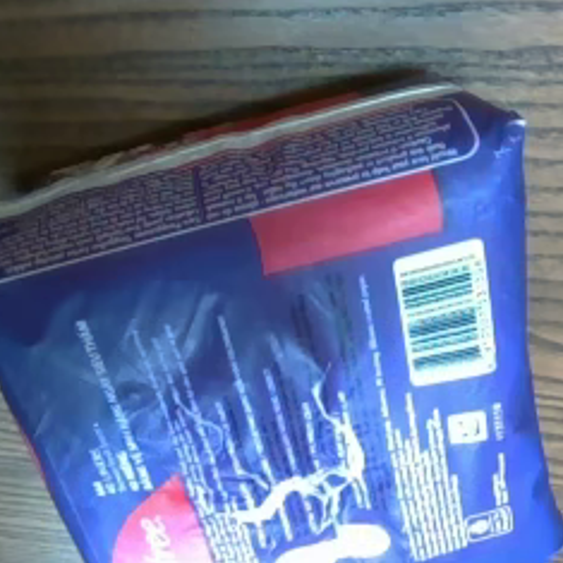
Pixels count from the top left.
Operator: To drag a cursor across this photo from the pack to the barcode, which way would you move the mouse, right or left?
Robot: right
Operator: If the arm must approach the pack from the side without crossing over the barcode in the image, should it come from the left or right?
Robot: left
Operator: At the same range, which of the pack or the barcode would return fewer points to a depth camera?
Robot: the barcode
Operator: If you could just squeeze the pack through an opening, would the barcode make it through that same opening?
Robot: yes
